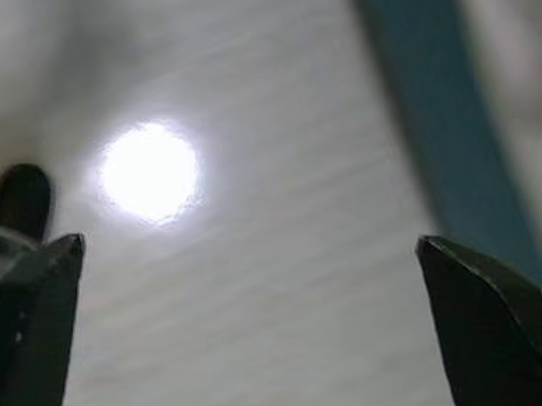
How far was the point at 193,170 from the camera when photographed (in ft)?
2.139

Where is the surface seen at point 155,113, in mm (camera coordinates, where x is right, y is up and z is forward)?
(-132, 102, 628)

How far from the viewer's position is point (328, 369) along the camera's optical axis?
2.698ft

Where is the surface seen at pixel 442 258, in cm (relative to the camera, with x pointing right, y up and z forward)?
(3.1, -1.0, 10.6)

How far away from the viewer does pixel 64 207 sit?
61.0 cm

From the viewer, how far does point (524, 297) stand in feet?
0.289

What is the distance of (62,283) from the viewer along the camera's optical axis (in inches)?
3.72

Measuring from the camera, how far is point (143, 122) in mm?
625

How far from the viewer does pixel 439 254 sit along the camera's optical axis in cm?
10.8

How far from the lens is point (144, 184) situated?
24.89 inches

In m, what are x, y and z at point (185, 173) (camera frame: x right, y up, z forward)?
(-0.101, 0.035, 0.649)

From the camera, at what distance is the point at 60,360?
93mm
